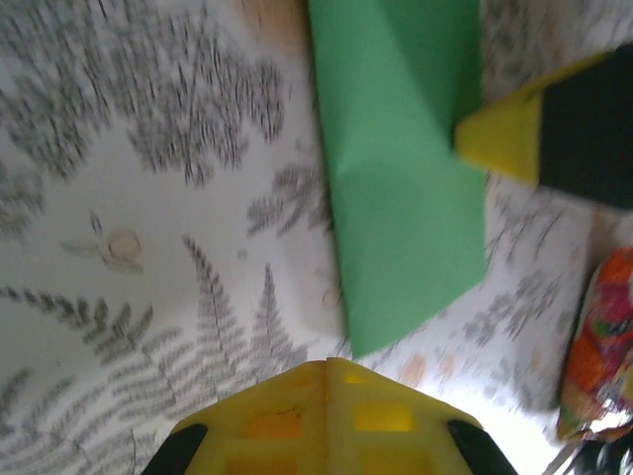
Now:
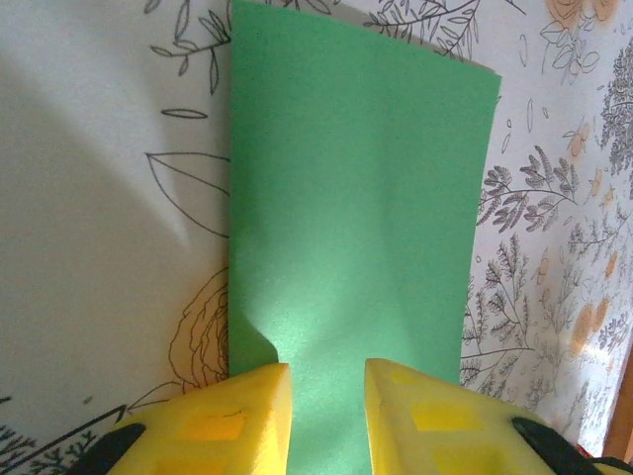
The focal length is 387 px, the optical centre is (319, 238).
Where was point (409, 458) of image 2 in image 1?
on the gripper
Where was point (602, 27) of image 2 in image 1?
out of view
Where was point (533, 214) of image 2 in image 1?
out of view
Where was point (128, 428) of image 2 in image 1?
on the gripper
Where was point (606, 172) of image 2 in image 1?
out of view
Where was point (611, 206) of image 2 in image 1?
out of view
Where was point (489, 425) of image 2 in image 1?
on the gripper
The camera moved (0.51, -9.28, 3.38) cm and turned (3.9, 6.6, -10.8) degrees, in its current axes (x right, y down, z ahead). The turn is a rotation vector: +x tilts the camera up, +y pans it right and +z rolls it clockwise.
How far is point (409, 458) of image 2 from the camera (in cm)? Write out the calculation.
Same point in image 1: it moves with the camera, so can't triangulate
Depth ≈ 5.5 cm
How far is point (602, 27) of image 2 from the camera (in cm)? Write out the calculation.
Same point in image 1: out of view, so can't triangulate
Depth ≈ 17.4 cm
